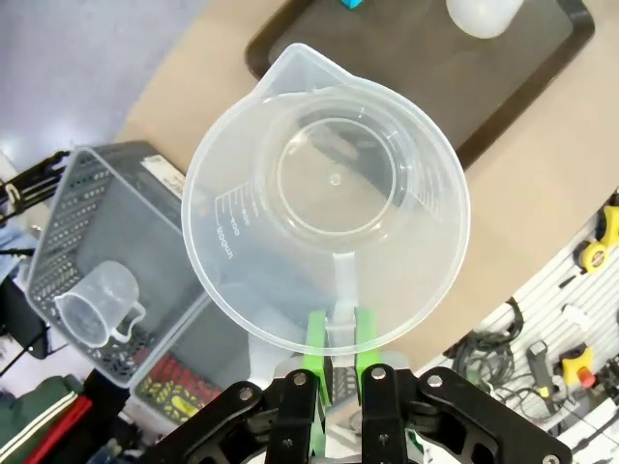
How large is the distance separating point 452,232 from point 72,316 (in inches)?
21.54

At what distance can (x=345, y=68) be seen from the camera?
381 mm

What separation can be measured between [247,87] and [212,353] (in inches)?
16.72

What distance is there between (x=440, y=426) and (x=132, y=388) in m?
0.503

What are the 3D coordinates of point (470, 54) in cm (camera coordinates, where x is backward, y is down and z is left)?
(-35.5, -22.2, -19.2)

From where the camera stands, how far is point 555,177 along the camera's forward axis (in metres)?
0.404

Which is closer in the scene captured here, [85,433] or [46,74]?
[85,433]

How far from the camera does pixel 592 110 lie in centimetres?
35.8

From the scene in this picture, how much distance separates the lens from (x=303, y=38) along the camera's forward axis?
1.217ft

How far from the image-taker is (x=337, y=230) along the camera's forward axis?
0.659ft

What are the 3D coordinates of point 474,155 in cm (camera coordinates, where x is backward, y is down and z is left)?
(-38.0, -9.8, -19.3)

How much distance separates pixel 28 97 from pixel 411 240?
203.6 cm

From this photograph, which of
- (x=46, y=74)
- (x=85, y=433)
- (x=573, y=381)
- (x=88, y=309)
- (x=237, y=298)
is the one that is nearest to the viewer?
(x=237, y=298)

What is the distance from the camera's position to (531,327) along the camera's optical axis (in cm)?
65.5

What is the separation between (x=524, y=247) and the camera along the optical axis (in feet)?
1.471

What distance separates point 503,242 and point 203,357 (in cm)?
51.7

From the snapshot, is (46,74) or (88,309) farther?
(46,74)

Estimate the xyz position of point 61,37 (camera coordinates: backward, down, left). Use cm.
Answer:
(-116.9, -96.2, 120.3)

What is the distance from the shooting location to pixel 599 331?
2.122 ft

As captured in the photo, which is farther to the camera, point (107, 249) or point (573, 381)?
point (573, 381)

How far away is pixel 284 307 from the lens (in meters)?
0.139

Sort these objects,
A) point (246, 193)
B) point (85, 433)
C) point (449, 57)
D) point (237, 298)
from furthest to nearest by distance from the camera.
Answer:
point (85, 433) > point (449, 57) > point (246, 193) > point (237, 298)

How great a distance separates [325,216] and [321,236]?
0.012 m
